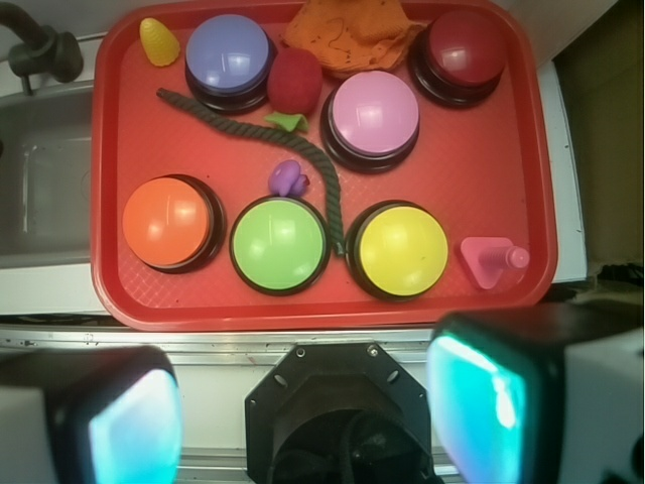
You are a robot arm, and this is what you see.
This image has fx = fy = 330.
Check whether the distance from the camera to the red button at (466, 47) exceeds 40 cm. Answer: Nope
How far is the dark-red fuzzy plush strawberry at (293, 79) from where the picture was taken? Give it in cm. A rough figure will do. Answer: The camera is 26 cm from the dark-red fuzzy plush strawberry at (293, 79).
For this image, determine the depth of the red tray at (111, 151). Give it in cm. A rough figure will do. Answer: Maybe 29 cm.
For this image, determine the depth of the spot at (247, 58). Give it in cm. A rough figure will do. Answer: 27 cm, roughly.
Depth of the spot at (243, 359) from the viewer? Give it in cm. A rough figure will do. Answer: Maybe 28 cm.
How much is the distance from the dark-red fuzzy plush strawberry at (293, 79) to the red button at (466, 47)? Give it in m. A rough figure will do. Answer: Roughly 0.15 m in a straight line.
